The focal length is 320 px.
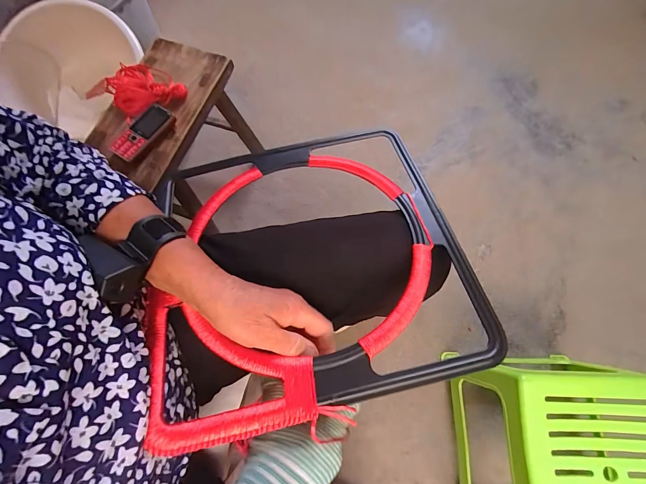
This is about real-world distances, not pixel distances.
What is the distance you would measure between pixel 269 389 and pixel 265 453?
5.5 centimetres

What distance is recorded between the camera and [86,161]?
315mm

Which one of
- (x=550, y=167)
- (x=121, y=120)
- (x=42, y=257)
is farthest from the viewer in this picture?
(x=550, y=167)

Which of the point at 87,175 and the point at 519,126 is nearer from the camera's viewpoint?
the point at 87,175

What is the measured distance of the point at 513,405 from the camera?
533 mm

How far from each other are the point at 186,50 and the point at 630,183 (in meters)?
1.259

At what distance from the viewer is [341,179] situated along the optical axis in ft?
3.129

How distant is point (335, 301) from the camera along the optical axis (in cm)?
35.8

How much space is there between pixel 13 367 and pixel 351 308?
0.277 metres

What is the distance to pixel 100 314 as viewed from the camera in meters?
0.245

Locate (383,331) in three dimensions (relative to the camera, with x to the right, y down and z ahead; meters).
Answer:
(0.056, 0.083, 0.297)

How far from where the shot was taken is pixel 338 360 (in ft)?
0.951

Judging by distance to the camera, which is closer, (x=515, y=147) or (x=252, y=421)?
(x=252, y=421)

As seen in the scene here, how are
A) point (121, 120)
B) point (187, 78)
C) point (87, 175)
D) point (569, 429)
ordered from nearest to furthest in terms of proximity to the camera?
point (87, 175) < point (569, 429) < point (121, 120) < point (187, 78)

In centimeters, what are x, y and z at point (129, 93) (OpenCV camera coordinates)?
(-39.5, -30.5, 65.5)

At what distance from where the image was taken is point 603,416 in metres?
0.510

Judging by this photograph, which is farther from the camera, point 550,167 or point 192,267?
point 550,167

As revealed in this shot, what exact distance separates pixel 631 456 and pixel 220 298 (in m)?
0.669

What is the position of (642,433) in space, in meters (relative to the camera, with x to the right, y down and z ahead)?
(0.499, 0.300, 0.501)

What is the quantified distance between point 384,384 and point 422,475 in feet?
2.027

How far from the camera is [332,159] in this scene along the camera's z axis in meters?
0.426

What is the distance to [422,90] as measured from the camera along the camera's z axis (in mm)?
1293

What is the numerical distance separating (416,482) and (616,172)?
3.400ft
